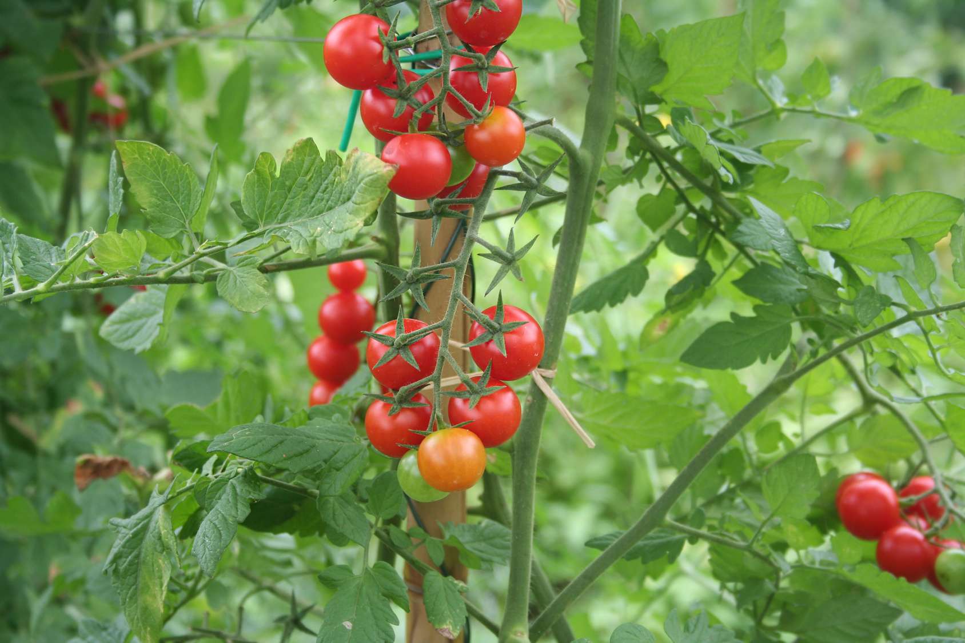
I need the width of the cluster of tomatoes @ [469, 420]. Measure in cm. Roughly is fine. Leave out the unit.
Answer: 6
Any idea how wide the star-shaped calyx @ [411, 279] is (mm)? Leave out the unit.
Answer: 26
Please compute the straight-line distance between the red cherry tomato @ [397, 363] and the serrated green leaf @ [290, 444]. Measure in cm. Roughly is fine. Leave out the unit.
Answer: 6
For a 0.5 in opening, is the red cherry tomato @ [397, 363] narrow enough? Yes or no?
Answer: no
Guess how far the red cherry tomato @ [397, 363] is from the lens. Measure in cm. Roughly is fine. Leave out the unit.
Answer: 46
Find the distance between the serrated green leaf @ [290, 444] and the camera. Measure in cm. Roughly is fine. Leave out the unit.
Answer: 48
